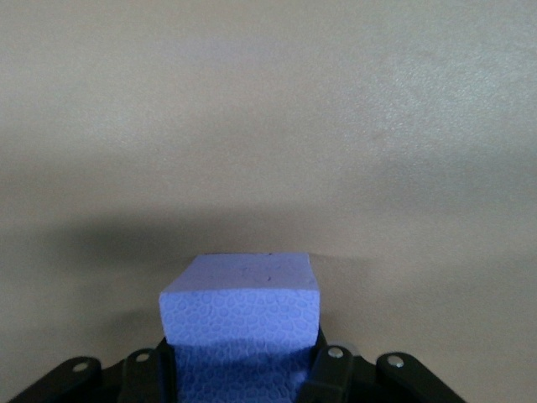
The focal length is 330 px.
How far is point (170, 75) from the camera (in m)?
0.17
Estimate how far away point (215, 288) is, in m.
0.12
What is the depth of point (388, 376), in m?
0.10
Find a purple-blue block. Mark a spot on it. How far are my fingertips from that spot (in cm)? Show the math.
Where the fingertips would meet: pixel (249, 321), depth: about 16.4 cm
Purple-blue block: pixel (239, 314), depth: about 12.1 cm
Forward = object depth - fingertip depth = 12.1 - 16.4 = -4.3 cm
Right of the fingertips: about -0.1 cm
Down from the fingertips: about -1.8 cm
Straight-line distance = sqrt(forward^2 + right^2 + down^2) = sqrt((-4.3)^2 + (-0.1)^2 + (-1.8)^2) = 4.7 cm
